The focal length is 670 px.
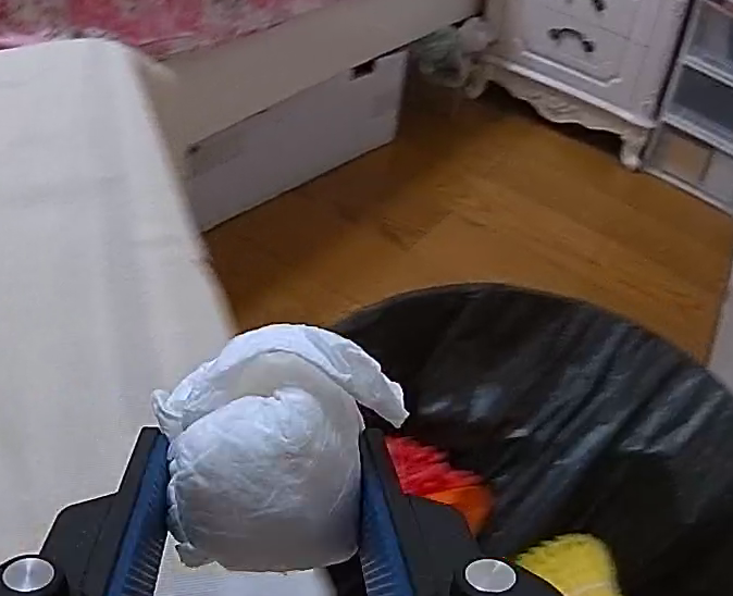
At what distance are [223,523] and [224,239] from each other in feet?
3.914

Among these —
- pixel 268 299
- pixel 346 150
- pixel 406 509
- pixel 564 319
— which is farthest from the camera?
pixel 346 150

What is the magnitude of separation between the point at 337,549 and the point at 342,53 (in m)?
1.267

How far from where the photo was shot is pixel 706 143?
5.200 feet

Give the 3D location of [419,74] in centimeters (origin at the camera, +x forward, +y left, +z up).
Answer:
(166.3, -14.6, 57.1)

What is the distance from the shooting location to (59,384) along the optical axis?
0.609 feet

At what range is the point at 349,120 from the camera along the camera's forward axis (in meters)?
1.417

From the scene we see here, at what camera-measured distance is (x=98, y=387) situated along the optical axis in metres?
0.187

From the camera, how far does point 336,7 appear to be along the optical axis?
1166 mm

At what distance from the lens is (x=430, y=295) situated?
35.1 centimetres

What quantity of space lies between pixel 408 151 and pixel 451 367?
4.211ft

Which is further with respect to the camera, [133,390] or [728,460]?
[728,460]

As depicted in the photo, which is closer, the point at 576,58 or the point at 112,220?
the point at 112,220

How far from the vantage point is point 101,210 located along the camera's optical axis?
0.251 metres

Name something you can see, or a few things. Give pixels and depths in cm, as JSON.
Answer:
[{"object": "white nightstand", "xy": [586, 16], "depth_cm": 155.4}, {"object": "black bag", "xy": [642, 410], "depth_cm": 33.5}, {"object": "crumpled white tissue ball", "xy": [268, 486], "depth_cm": 9.6}]

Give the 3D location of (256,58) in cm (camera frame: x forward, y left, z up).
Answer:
(105.1, 17.5, 39.7)

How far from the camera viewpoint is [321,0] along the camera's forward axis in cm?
110.9

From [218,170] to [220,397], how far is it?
3.698 feet
